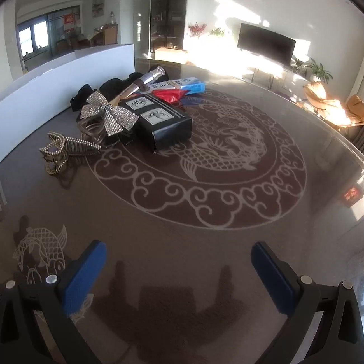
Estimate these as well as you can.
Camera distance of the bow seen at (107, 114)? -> Approximately 18.6 cm.
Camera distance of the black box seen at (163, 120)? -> Approximately 20.0 cm.
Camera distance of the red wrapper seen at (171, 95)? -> Approximately 27.8 cm.
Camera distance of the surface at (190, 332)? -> Approximately 9.7 cm.
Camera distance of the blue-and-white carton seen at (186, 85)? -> Approximately 29.8 cm.
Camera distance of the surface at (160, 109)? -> Approximately 21.4 cm.
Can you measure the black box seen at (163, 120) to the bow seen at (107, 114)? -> My estimate is 7.1 cm.
